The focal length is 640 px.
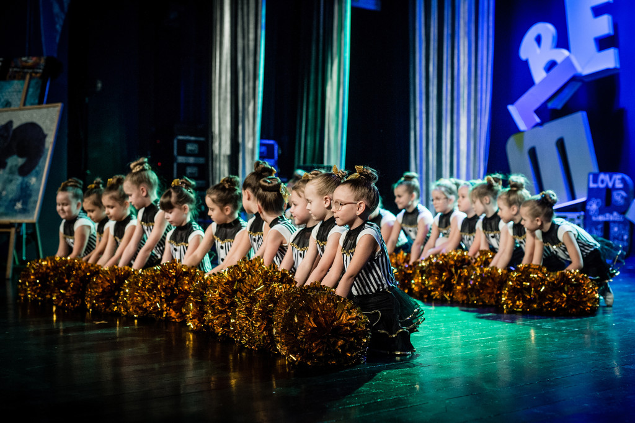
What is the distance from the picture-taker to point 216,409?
7.00 feet

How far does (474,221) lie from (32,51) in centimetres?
569

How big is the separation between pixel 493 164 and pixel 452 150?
1.32m

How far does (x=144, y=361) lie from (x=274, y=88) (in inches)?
251

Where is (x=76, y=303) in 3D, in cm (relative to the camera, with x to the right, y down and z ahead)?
(-168, 64, 446)

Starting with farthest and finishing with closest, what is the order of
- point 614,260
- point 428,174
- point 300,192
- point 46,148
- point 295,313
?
point 428,174, point 46,148, point 614,260, point 300,192, point 295,313

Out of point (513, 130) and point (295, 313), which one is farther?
point (513, 130)

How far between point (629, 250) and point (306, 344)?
21.9ft

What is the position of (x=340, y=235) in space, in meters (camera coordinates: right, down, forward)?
(0.12, 0.12, 3.17)

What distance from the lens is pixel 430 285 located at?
502 centimetres

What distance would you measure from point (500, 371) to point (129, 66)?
6.72 m

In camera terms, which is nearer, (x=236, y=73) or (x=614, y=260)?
(x=614, y=260)

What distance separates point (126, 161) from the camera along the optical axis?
8.05 meters

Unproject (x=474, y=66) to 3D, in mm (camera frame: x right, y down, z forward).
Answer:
(2063, -1904, 8438)

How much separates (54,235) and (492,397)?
6.94 meters

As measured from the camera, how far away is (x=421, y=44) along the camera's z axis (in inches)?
330

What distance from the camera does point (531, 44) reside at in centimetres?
895

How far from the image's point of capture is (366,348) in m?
2.83

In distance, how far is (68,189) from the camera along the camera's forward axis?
5230 mm

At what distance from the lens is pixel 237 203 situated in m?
4.35

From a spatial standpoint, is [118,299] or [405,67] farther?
[405,67]

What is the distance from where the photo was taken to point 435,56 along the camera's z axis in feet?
27.5

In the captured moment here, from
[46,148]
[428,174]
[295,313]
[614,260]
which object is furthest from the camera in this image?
[428,174]
